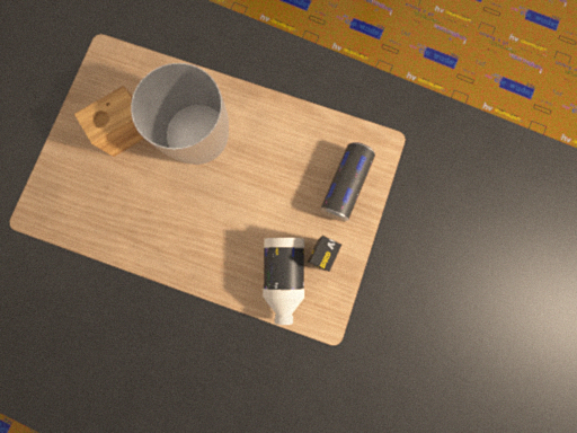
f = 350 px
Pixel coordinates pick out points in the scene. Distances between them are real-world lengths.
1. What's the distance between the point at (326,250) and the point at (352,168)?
0.154 metres
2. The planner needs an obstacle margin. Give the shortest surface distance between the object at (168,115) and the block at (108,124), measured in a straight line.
0.007 metres
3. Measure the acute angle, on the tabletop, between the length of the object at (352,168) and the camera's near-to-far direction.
26 deg
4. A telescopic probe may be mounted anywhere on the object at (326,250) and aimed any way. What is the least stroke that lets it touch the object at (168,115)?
0.228 metres
